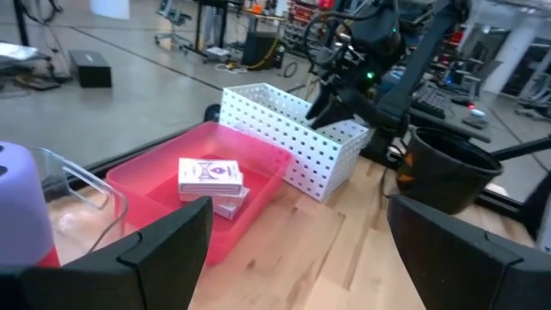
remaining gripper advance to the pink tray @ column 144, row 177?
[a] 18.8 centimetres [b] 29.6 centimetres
b
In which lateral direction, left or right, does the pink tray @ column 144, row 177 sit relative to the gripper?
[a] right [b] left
b
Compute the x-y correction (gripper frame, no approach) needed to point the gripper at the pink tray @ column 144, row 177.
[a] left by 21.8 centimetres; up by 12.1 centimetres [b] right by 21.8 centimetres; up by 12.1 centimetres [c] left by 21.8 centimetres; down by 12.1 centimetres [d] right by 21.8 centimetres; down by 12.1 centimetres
c
